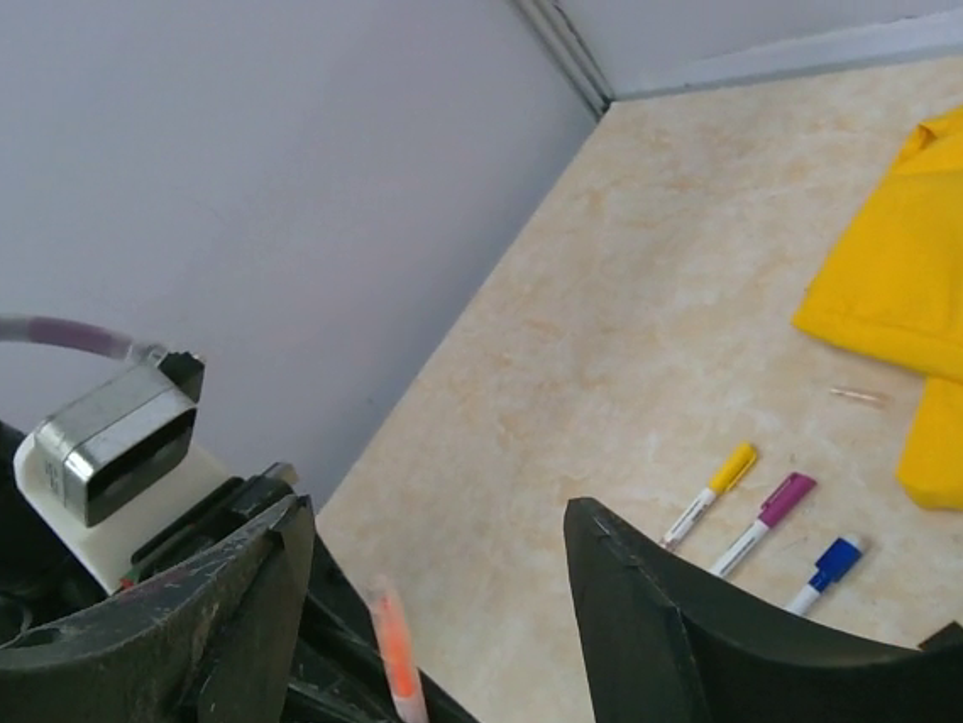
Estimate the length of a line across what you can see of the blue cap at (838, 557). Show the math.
True span ~ 3.6 cm
Endpoints: (812, 585), (857, 539)
Span in pixels = sqrt((857 - 812)**2 + (585 - 539)**2) = 64 px
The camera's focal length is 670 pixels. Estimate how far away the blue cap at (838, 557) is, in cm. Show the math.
Depth = focal length * true span / span in pixels = 670 * 3.6 / 64 = 37.7 cm
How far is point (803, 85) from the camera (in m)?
0.622
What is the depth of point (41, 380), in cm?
67.7
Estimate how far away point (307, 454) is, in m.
0.842
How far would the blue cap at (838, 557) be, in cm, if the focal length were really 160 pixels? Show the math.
Depth = focal length * true span / span in pixels = 160 * 3.6 / 64 = 9.0 cm
